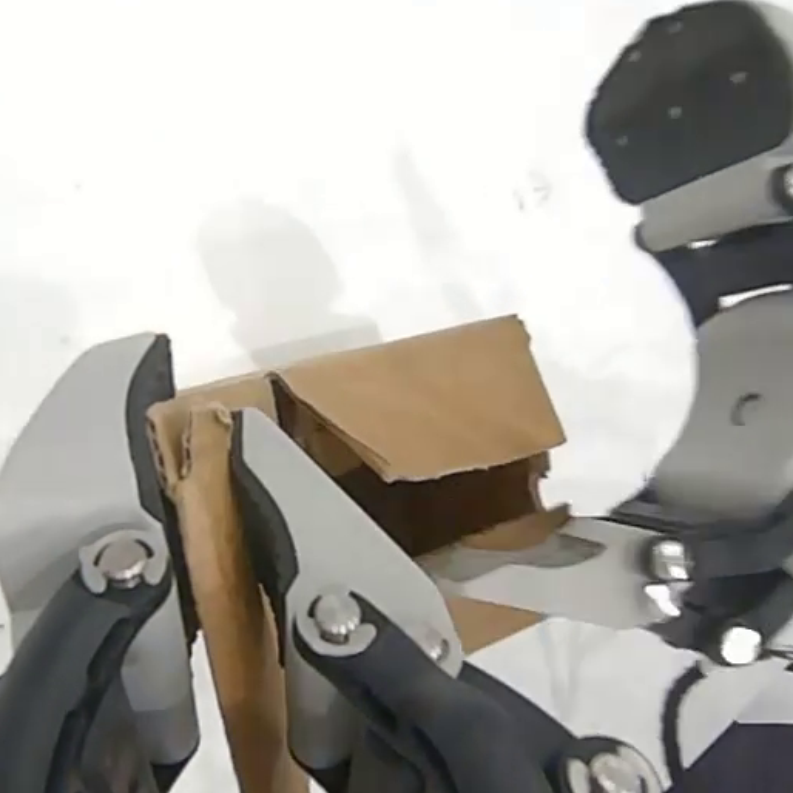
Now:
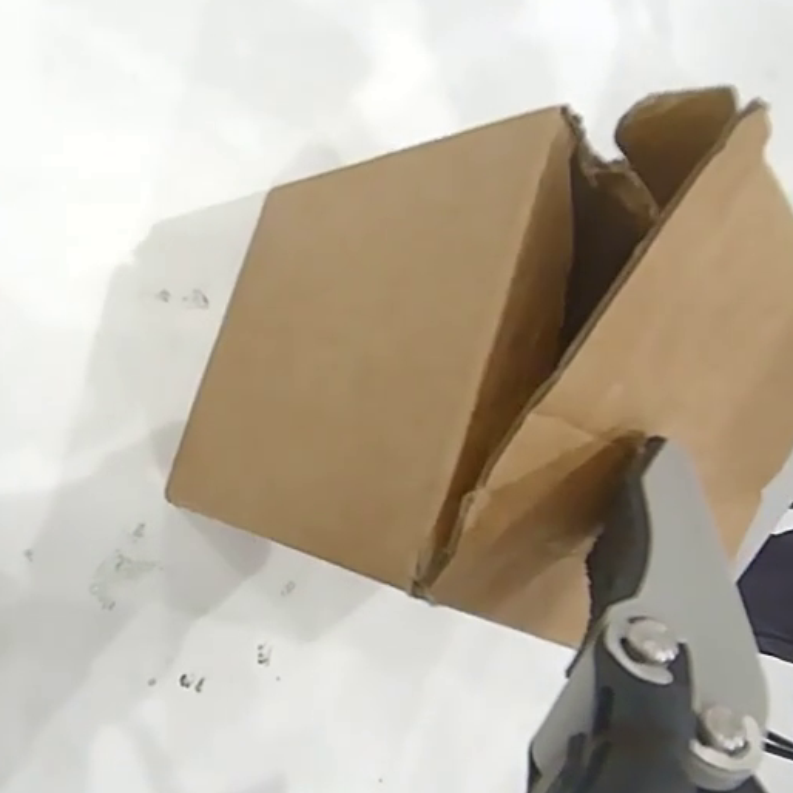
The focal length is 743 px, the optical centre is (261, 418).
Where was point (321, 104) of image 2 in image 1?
[308, 323]
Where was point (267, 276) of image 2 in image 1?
hidden
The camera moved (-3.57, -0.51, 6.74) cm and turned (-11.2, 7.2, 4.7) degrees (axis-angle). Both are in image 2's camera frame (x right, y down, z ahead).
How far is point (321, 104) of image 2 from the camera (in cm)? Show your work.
Same point in image 1: (308, 323)
Lens distortion: small
Without the rotation = (308, 323) rotated by (11.2, -7.2, -4.7) degrees = (200, 170)
Parallax in x = 200 - 321 = -121 px
Pixels from centre = 200 - 261 = -61 px
Depth = (focal length * move right - pixels from centre * move ahead) / parallax = (743 * (-3.57) - (-61) * 6.74) / (-121) = (-2652.51 - (-411.14)) / (-121) = -2241.37 / (-121) = 18.5 cm
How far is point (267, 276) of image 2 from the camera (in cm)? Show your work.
Same point in image 1: hidden, so can't triangulate
Estimated depth: about 16.3 cm
